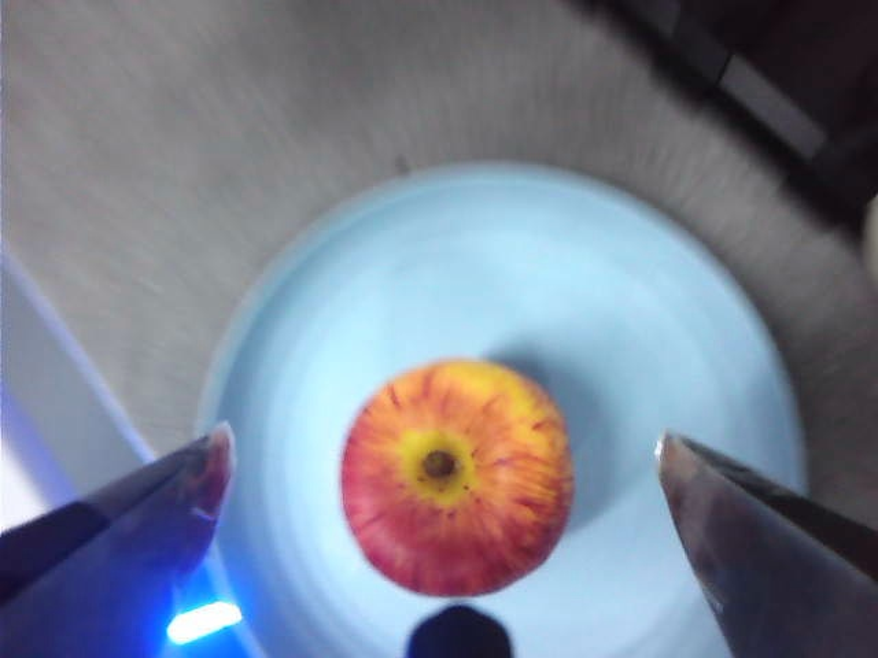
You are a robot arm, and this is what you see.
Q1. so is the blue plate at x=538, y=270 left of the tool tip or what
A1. No

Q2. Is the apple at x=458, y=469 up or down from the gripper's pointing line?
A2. down

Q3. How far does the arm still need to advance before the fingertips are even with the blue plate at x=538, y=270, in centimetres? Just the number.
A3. 10.4

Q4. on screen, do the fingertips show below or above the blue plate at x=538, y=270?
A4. Below

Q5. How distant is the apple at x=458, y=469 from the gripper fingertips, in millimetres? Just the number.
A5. 32

